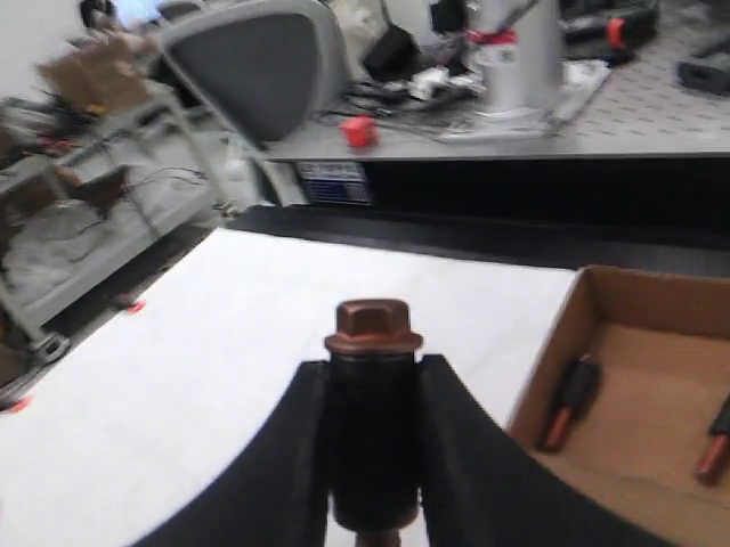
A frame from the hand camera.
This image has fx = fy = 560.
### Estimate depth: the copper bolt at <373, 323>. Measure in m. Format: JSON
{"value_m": 0.107}

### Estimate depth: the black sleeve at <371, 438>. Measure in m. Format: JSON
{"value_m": 0.105}

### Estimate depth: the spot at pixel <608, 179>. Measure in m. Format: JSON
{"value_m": 0.515}

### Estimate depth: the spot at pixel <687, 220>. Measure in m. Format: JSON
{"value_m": 0.487}

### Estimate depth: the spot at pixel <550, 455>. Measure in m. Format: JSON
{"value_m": 0.347}

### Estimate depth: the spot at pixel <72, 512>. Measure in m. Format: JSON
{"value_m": 0.419}

